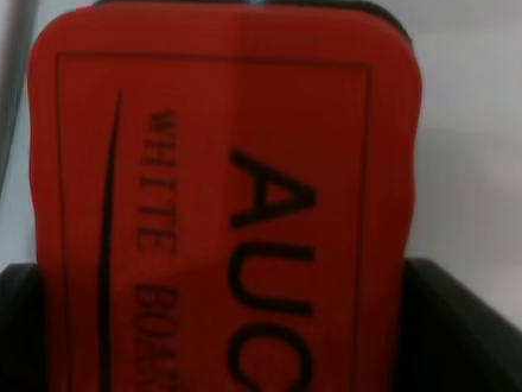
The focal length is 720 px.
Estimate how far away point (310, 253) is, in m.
0.092
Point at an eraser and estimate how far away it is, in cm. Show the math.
Pixel: (226, 202)
Endpoints: (32, 193), (413, 193)
Span in pixels = 413 - 32 = 381 px
Physical span ≈ 4.9 cm
Distance from the camera = focal length · physical span / span in pixels = 720 · 4.9 / 381 = 9.3 cm
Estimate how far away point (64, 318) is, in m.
0.099
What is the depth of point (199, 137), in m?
0.091
